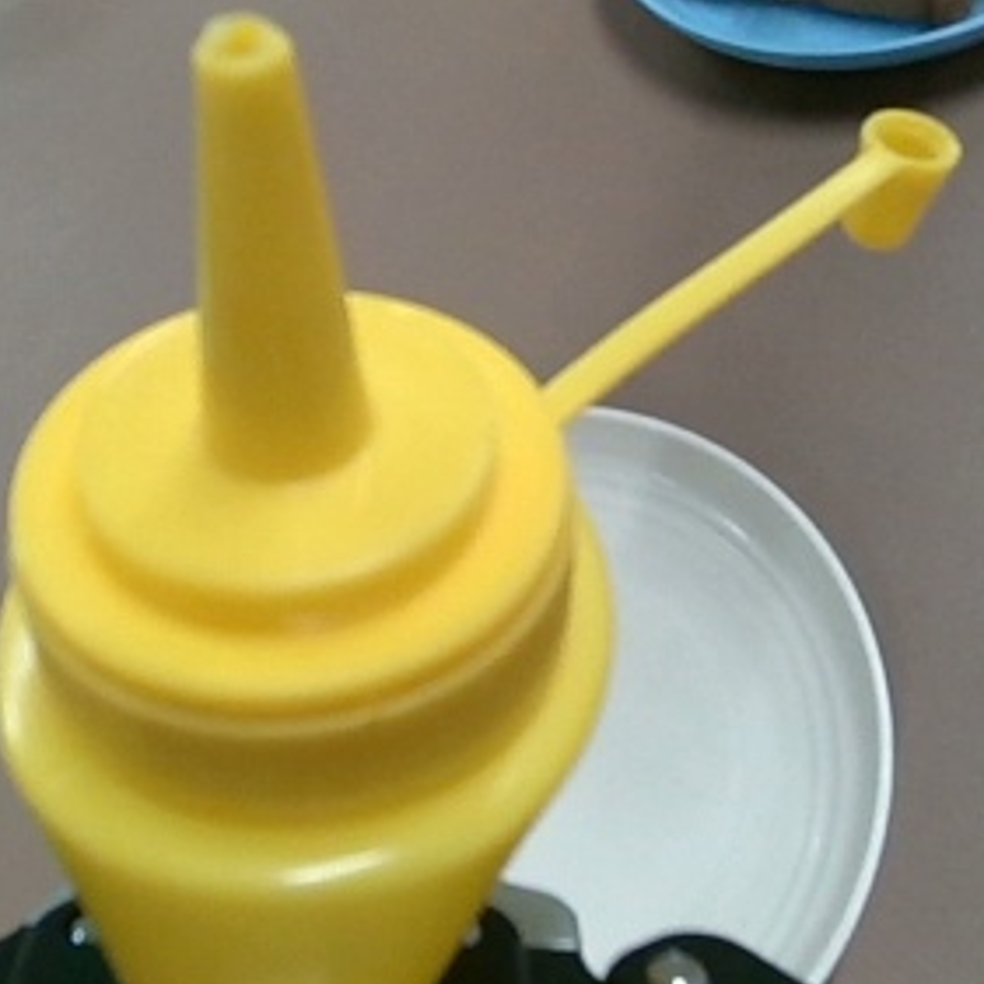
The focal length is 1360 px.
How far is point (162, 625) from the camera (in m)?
0.08
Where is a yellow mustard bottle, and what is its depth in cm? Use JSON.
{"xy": [302, 646], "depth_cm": 8.3}
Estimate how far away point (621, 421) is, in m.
0.40
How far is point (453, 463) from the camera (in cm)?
8.9
